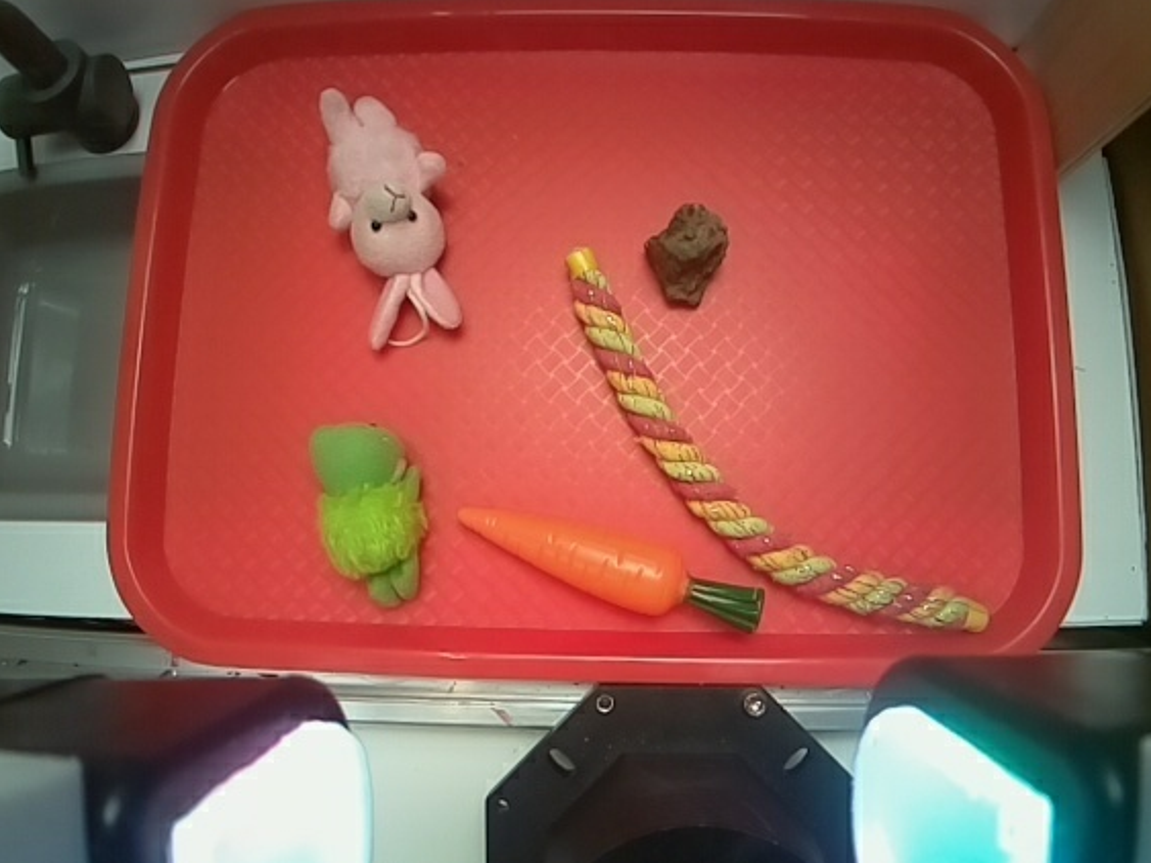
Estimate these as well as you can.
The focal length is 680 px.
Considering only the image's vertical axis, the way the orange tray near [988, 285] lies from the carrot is up.
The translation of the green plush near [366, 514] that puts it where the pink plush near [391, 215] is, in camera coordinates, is 0.009 metres to the right, 0.128 metres up and 0.002 metres forward.
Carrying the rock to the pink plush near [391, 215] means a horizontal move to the left in the frame.
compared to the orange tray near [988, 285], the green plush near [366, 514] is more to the left in this shot.
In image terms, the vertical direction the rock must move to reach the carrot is down.
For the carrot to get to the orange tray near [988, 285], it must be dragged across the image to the right.
